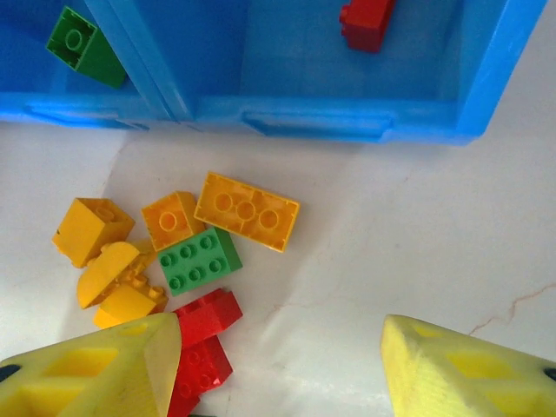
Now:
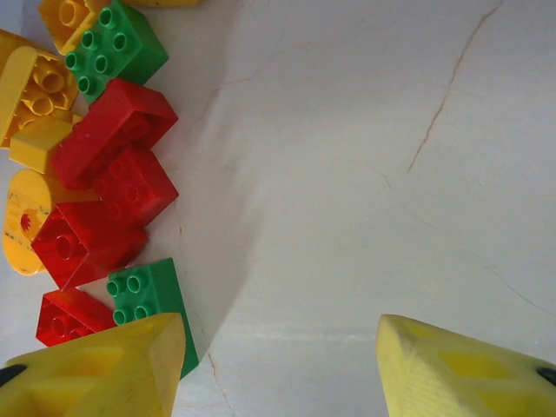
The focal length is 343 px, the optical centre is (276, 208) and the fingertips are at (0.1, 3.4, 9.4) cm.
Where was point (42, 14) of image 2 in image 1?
[144, 214]
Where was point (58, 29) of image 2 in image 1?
[156, 231]
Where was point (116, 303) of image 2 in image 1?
out of view
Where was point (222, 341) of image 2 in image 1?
out of view
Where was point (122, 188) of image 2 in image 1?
[195, 374]
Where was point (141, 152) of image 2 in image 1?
[212, 343]
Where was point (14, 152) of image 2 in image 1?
[97, 318]
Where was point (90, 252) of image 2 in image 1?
out of view
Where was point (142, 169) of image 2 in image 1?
[212, 359]
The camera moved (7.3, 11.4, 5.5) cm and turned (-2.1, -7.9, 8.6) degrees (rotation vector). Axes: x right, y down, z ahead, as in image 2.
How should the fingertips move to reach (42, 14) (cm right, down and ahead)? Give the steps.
Same point in image 1: (144, 214)
Lens distortion: small
Without the rotation = (144, 214) rotated by (2.1, 7.9, -8.6) degrees = (197, 217)
Parallax in y = 217 - 14 = 203 px
Pixels from centre = 217 - 208 = 9 px
Depth = (focal length * move down - pixels from centre * move ahead) / parallax = (343 * 11.4 - 9 * 5.5) / 203 = (3910.2 - 49.5) / 203 = 3860.7 / 203 = 19.0 cm
Right of the camera ~ -13.2 cm
Down from the camera ~ -10.9 cm
Offset = (right, down, depth) - fingertips = (-13.2, -10.9, 19.0) - (0.1, 3.4, 9.4) = (-13.3, -14.3, 9.6) cm
Would closing now pinch that exact spot? no
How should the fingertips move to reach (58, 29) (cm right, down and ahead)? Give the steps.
Same point in image 1: (156, 231)
Lens distortion: small
Without the rotation = (156, 231) rotated by (2.1, 7.9, -8.6) degrees = (211, 231)
Parallax in y = 231 - 29 = 202 px
Pixels from centre = 231 - 208 = 23 px
Depth = (focal length * move down - pixels from centre * move ahead) / parallax = (343 * 11.4 - 23 * 5.5) / 202 = (3910.2 - 126.5) / 202 = 3783.7 / 202 = 18.7 cm
Right of the camera ~ -12.0 cm
Down from the camera ~ -9.9 cm
Offset = (right, down, depth) - fingertips = (-12.0, -9.9, 18.7) - (0.1, 3.4, 9.4) = (-12.1, -13.3, 9.3) cm
Would closing now pinch that exact spot? no
